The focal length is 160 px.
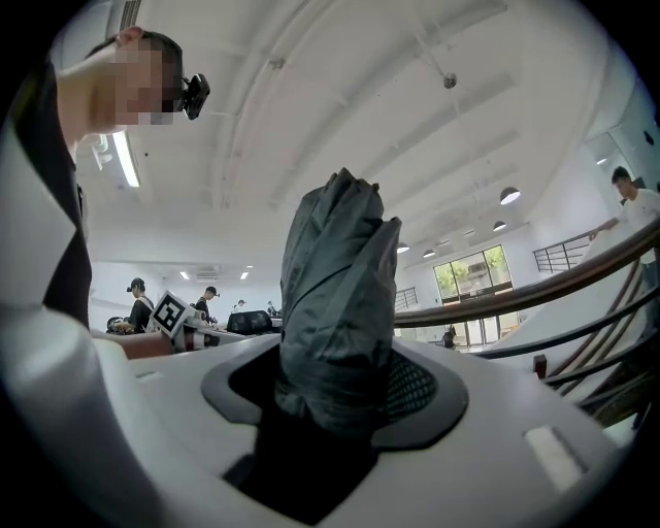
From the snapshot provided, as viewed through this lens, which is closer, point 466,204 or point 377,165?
point 377,165

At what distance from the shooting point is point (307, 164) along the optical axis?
246.5cm

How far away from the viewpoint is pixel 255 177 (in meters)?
2.52

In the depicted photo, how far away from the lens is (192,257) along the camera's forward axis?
7.555ft

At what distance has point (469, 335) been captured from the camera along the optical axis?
4301 millimetres

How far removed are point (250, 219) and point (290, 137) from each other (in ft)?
6.45

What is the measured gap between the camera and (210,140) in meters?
1.54

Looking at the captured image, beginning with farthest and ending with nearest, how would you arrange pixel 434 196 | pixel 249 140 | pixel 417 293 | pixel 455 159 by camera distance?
1. pixel 417 293
2. pixel 434 196
3. pixel 455 159
4. pixel 249 140

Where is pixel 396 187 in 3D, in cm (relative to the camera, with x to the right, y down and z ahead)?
(158.7, -179.9, 354.3)

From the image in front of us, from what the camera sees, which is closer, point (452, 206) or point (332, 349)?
point (332, 349)

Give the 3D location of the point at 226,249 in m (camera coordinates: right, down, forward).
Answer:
(-2.159, -0.192, 2.758)

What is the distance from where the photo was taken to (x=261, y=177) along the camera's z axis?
101.50 inches

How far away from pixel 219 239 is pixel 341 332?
3510 mm

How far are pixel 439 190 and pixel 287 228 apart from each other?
4.20 meters

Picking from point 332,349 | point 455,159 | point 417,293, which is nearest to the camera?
point 332,349

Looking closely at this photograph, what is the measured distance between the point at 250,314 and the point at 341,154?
9.622 feet

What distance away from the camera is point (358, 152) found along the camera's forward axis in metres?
2.60

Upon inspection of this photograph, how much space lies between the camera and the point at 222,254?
105.74 inches

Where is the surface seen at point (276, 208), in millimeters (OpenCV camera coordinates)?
(-1354, -1192, 3492)

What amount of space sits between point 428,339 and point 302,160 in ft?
26.07

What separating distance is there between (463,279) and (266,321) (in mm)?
6883

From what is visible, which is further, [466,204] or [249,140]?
[466,204]

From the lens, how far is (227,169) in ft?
6.69
